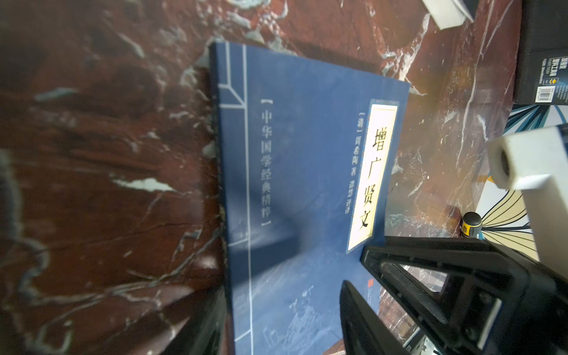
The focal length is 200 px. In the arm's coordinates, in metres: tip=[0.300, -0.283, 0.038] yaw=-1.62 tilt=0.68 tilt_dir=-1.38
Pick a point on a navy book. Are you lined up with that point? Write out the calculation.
Navy book: pixel (308, 119)
Where the gripper would land, going straight down: (273, 278)
Gap right in the image ≈ 0.019 m
Gap up in the image ≈ 0.073 m
Image right, in the arm's axes = (cos(yaw), sin(yaw)) = (cos(-1.62), sin(-1.62)) = (-0.049, -0.999)
Image up, in the arm's axes = (-sin(yaw), cos(yaw)) = (0.999, -0.049)
Move = gap right × image right + gap up × image up = 0.019 × (-0.049, -0.999) + 0.073 × (0.999, -0.049) = (0.072, -0.023) m
Target = tip + move = (0.300, -0.283) + (0.072, -0.023) = (0.372, -0.306) m
Distance to move = √(0.072² + (-0.023)²) = 0.076 m
Lined up (within 0.02 m)? 0.076 ≥ 0.02, so no
